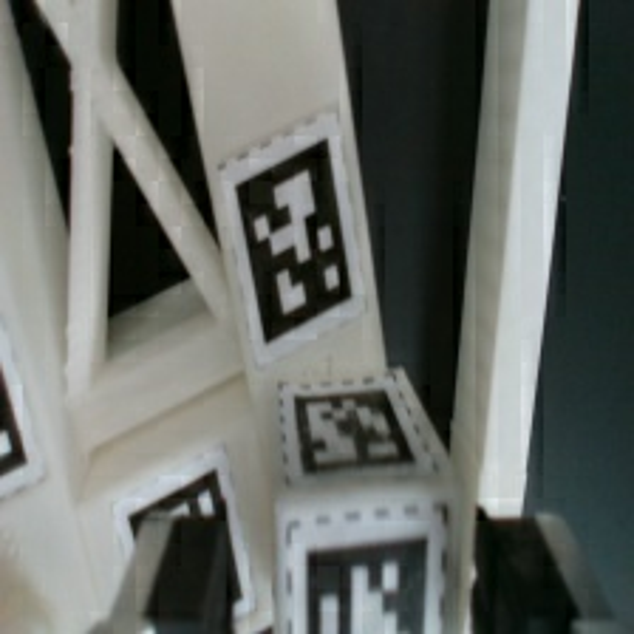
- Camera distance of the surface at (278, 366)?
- 9.6 cm
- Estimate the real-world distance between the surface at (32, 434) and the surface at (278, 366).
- 5.1 cm
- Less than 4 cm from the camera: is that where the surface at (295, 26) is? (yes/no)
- No
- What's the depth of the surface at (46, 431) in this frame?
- 9.3 cm
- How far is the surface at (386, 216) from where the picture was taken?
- 19.8 cm
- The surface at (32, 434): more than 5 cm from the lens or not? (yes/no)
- Yes
